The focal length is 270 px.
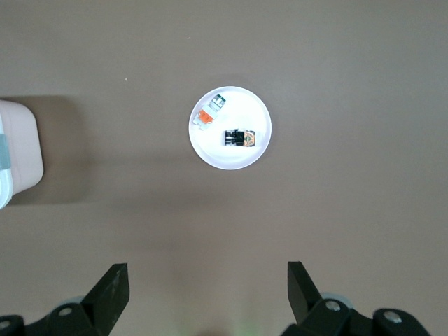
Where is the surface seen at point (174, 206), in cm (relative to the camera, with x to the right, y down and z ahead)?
(-12.3, 9.1, 65.6)

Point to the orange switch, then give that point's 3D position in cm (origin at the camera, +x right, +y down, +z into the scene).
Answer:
(206, 117), at (-4.2, -11.3, 59.0)

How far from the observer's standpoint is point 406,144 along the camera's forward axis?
615 mm

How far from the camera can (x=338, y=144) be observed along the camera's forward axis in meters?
0.620

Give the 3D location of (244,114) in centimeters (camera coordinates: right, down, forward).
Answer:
(4.3, -12.5, 61.0)

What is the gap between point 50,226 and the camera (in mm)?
675

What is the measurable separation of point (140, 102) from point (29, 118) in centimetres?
24.5

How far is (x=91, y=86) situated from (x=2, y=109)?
17.3 cm

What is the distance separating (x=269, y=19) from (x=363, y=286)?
678mm

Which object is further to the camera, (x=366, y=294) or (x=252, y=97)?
(x=366, y=294)

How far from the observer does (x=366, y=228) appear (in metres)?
0.652

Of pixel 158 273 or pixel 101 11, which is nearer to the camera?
pixel 101 11

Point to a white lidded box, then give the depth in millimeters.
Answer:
[18, 154], 542 millimeters

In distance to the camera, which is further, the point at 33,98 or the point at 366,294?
the point at 366,294

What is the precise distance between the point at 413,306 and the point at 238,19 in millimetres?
815

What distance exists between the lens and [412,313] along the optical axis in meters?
0.688

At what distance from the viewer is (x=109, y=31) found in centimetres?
59.2

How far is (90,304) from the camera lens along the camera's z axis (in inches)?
4.47

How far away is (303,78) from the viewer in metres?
0.597

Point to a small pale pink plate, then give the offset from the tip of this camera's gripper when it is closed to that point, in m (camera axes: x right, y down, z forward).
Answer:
[224, 156], offset (0.008, -0.089, 0.466)
